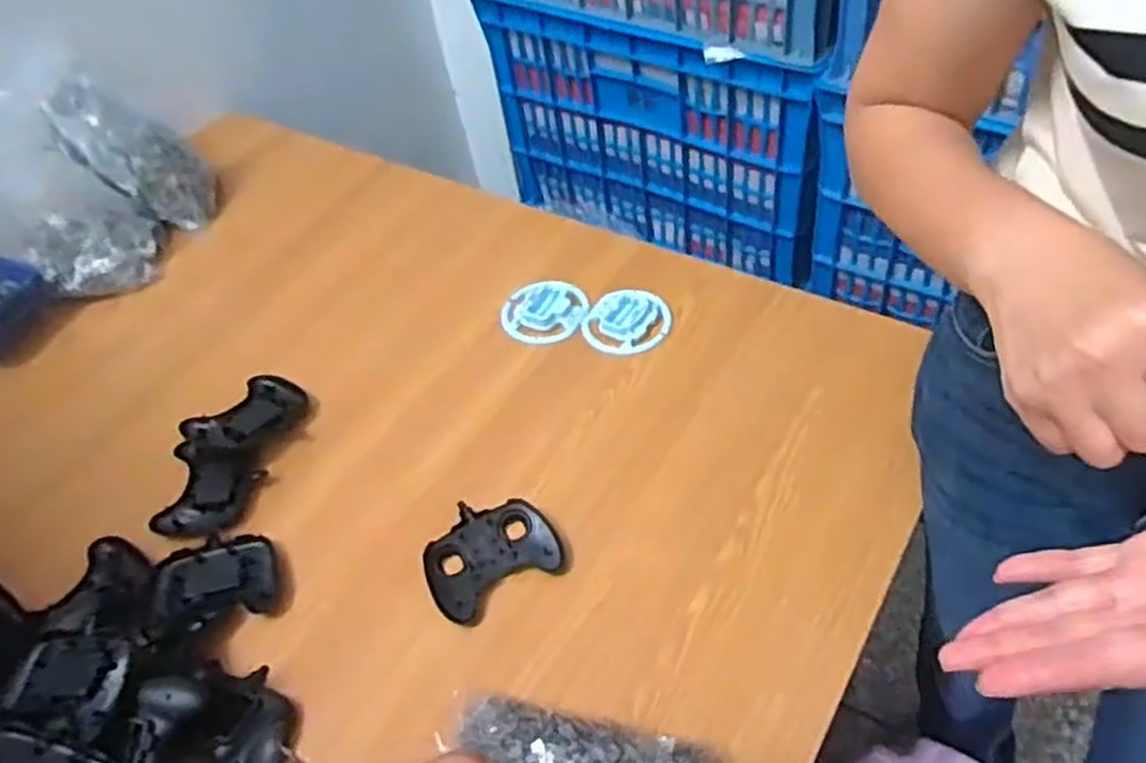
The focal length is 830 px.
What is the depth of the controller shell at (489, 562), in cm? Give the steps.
Edge pixels: (428, 590), (549, 520)
Physical size: about 13.3 cm
Apparent size = sqrt((549 - 428)^2 + (590 - 520)^2) = 140 px
Distance from the camera = focal length * physical size / apparent size = 830 * 13.3 / 140 = 78.8 cm
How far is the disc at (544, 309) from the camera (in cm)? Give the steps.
Edge pixels: (499, 313), (587, 313)
Physical size: about 10.6 cm
Apparent size = 587 - 499 = 88 px
Distance from the camera = focal length * physical size / apparent size = 830 * 10.6 / 88 = 100.0 cm
